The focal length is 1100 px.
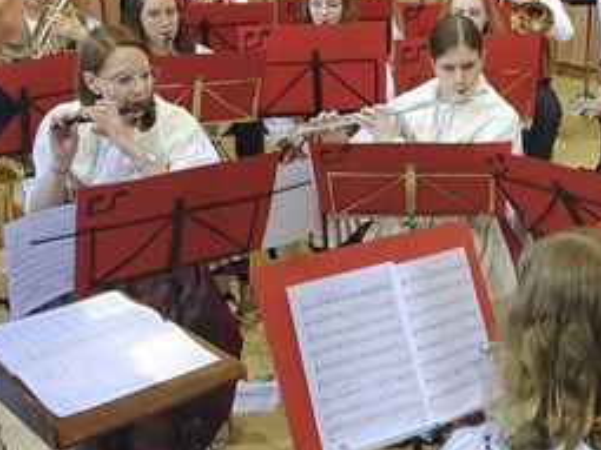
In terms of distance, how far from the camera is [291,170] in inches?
131

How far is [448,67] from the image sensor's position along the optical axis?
4.08 metres

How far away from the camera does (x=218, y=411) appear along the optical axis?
144 inches

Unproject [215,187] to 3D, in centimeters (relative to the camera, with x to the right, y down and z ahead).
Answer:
(-23, -10, 307)

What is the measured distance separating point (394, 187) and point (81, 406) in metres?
1.64

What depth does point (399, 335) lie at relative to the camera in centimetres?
218

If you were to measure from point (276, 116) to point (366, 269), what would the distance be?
2.89 meters

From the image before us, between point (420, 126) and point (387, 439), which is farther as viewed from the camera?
point (420, 126)

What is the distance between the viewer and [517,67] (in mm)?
4900

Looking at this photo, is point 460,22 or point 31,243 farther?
point 460,22

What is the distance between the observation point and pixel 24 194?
160 inches

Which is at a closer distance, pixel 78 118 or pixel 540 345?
pixel 540 345

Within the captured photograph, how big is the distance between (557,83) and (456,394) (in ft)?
27.5

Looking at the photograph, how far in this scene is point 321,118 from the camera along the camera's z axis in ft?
14.0

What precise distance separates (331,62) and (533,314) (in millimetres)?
3260

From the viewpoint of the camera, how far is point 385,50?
4.80 meters

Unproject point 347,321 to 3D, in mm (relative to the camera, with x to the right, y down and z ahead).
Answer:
(94, 191, 2153)

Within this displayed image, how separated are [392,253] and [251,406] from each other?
7.01 ft

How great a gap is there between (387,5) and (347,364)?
14.9 ft

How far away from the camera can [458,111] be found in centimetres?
414

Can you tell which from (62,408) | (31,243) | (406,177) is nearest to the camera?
(62,408)

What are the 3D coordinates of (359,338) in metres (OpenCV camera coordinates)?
(0.12, 0.22, 2.16)

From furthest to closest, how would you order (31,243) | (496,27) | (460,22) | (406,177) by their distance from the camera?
1. (496,27)
2. (460,22)
3. (406,177)
4. (31,243)
